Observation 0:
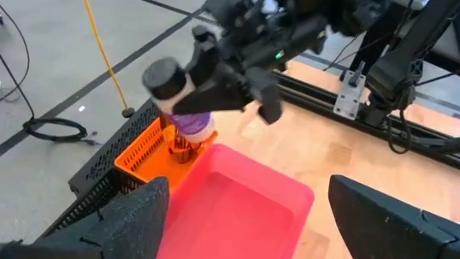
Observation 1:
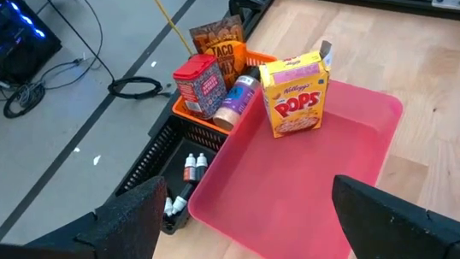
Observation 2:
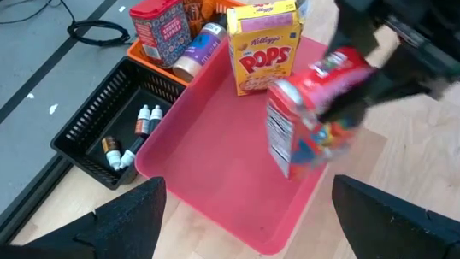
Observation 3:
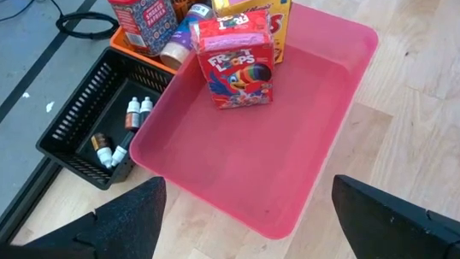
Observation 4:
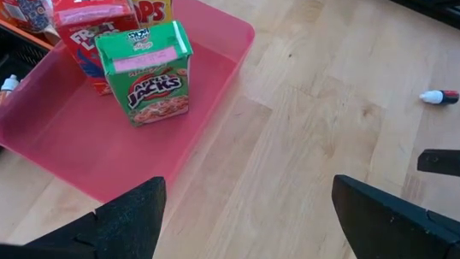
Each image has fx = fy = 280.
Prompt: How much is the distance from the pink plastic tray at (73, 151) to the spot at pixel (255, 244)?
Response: 23.7 cm

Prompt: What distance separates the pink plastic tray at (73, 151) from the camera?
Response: 31.9 cm

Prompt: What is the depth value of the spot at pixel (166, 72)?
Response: 25.5 cm

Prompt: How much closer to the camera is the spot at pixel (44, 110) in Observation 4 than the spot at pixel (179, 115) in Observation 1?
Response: 11.0 cm

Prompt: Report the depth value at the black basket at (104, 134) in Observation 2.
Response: 38.9 cm

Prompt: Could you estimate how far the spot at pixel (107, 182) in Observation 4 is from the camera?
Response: 31.1 cm

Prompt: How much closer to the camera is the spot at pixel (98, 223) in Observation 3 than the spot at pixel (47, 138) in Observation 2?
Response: 126.4 cm

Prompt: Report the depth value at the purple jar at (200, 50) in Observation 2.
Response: 38.0 cm

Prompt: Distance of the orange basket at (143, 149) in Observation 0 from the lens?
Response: 48.8 cm

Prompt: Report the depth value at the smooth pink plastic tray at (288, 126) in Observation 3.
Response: 35.1 cm

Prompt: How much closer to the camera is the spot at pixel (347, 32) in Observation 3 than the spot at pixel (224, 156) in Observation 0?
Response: 13.9 cm

